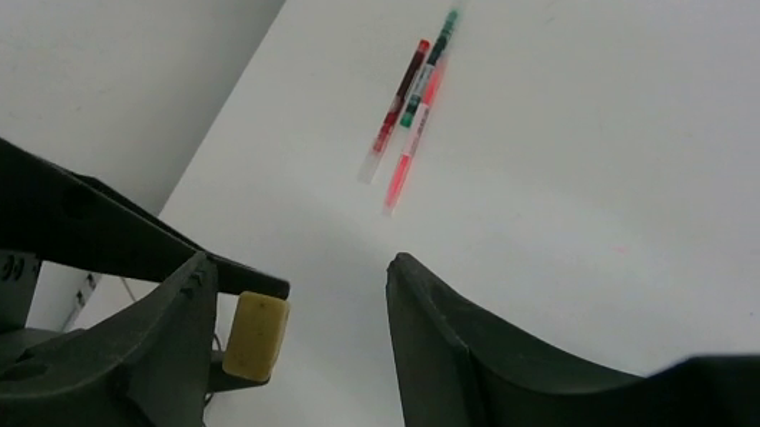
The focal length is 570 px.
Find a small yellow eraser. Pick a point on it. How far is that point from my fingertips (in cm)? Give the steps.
Where the fingertips would meet: at (302, 267), depth: about 14.9 cm
Small yellow eraser: at (260, 324), depth: about 15.3 cm
Ahead = object depth - fingertip depth = 15.3 - 14.9 = 0.4 cm
Right of the fingertips: about -1.1 cm
Down from the fingertips: about 1.6 cm
Straight-line distance = sqrt(ahead^2 + right^2 + down^2) = sqrt(0.4^2 + (-1.1)^2 + 1.6^2) = 2.0 cm
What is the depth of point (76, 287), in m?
0.804
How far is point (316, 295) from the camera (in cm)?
49.4
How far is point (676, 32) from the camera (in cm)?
36.8
